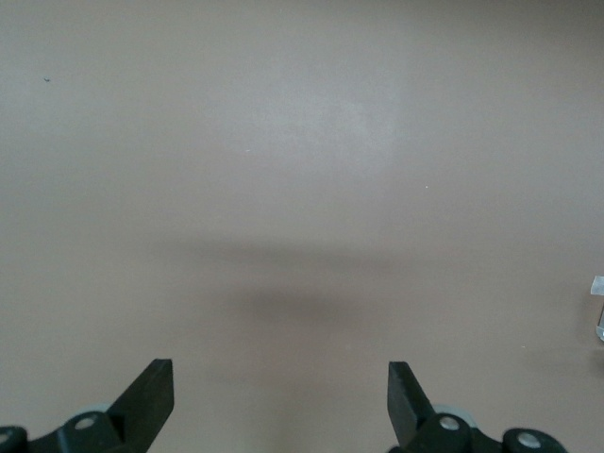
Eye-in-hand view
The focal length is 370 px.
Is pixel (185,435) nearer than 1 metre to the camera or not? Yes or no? yes
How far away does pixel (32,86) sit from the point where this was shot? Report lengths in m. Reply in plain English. In this image, the depth of pixel (32,86) is roughly 0.533 metres.
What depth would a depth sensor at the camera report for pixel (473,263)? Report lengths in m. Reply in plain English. The estimated depth of pixel (473,263) from the camera is 0.566 metres.
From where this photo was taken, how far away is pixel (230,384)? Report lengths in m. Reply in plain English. The range from the camera to pixel (230,384) is 0.598 metres.
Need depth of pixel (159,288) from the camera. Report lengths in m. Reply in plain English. Relative to the camera, pixel (159,288) sits at a depth of 0.576 metres.
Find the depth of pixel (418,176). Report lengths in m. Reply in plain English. Measured from the camera, pixel (418,176) is 0.547 metres away.
